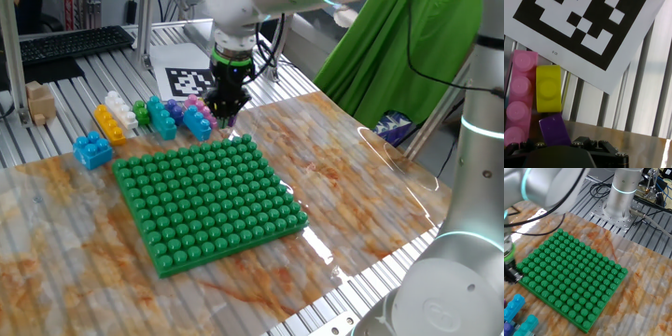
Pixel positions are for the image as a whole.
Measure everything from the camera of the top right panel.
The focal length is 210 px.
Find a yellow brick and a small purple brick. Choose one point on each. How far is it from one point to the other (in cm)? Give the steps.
Yellow brick: pixel (548, 87), depth ~ 24.4 cm
Small purple brick: pixel (554, 129), depth ~ 26.5 cm
Difference in the image plane ~ 5.3 cm
Depth difference = 26.5 - 24.4 = 2.1 cm
Straight-line distance = sqrt(difference in the image plane**2 + depth difference**2) = sqrt(5.3**2 + 2.1**2) = 5.7 cm
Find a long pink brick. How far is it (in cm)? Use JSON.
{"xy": [519, 97], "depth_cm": 26.5}
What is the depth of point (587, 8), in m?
0.298
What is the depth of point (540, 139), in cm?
29.6
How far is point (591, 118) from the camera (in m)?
0.300
